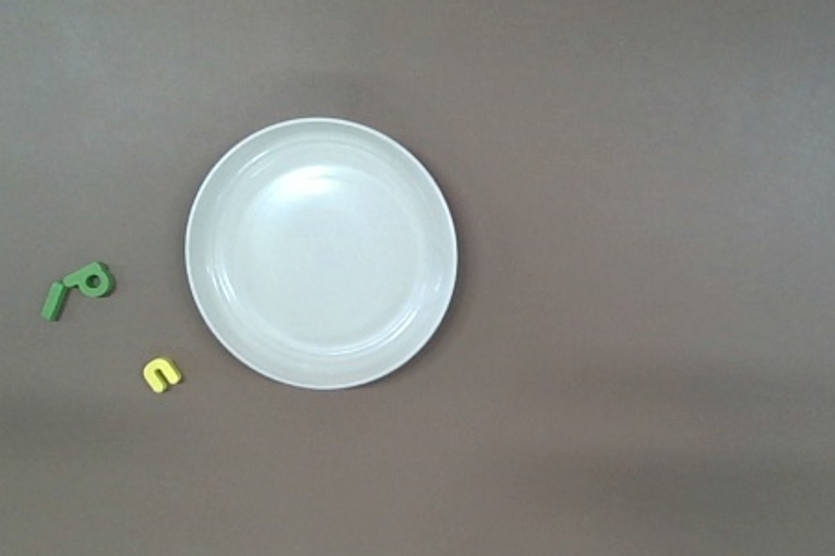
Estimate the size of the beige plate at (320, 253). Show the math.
Physical span ≈ 20.1 cm
Edge pixels: (185, 253), (459, 253)
Span in pixels = 459 - 185 = 274 px
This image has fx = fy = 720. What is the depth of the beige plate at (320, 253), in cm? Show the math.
Distance = focal length * physical span / span in pixels = 720 * 20.1 / 274 = 52.8 cm
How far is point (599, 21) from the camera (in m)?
0.52
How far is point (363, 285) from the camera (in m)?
0.55
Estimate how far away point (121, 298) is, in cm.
55.4
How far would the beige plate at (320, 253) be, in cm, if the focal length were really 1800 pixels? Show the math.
Distance = focal length * physical span / span in pixels = 1800 * 20.1 / 274 = 132.0 cm
